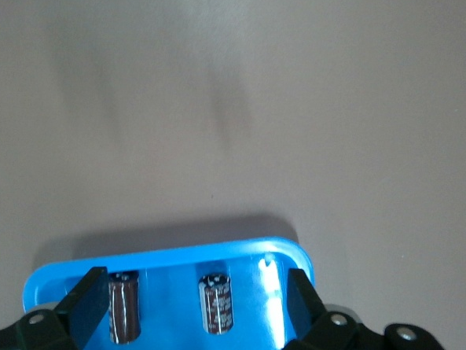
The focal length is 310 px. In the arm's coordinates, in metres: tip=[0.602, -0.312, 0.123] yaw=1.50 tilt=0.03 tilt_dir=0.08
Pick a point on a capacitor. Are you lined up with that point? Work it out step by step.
Capacitor: at (215, 291)
Where the gripper would land: (205, 217)
Offset right in the image ~ 0.008 m
Offset up in the image ~ -0.059 m
Image right, in the arm's axes = (cos(yaw), sin(yaw)) = (cos(1.50), sin(1.50)) = (0.071, 0.997)
Image up, in the arm's axes = (-sin(yaw), cos(yaw)) = (-0.997, 0.071)
Move = offset right * image right + offset up * image up = 0.008 * (0.071, 0.997) + (-0.059) * (-0.997, 0.071) = (0.059, 0.004) m
Target = tip + move = (0.602, -0.312) + (0.059, 0.004) = (0.661, -0.308) m
Distance to move = sqrt(0.059**2 + 0.004**2) = 0.059 m
Lined up (within 0.02 m)? 0.059 >= 0.02, so no
